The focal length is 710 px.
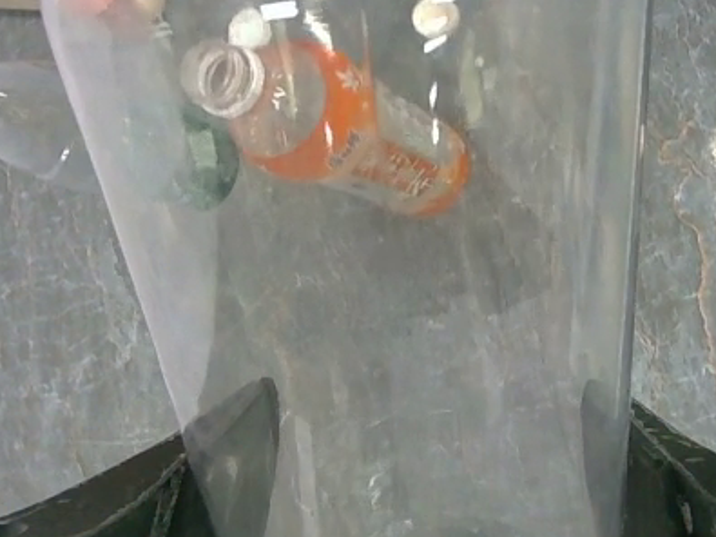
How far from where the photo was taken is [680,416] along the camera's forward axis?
0.380 m

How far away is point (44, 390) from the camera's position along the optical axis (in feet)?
2.005

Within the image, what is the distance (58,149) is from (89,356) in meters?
0.265

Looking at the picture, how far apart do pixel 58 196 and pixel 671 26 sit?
1.576ft

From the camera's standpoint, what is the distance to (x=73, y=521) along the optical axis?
0.262 feet

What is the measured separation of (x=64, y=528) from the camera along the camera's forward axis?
77 mm

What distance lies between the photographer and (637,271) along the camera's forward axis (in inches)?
15.54

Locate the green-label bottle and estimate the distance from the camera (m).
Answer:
(24, 118), 0.350 m

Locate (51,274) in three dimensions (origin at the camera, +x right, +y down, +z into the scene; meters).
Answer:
(-0.248, 0.006, 0.613)

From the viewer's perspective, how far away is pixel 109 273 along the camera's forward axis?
1.913 feet

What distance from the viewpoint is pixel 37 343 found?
617 millimetres

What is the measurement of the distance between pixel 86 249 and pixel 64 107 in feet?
0.825

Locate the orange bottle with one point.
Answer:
(350, 136)

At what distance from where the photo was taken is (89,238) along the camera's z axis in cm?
59.5

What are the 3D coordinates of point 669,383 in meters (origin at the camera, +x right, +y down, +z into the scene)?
(0.177, 0.065, 0.384)
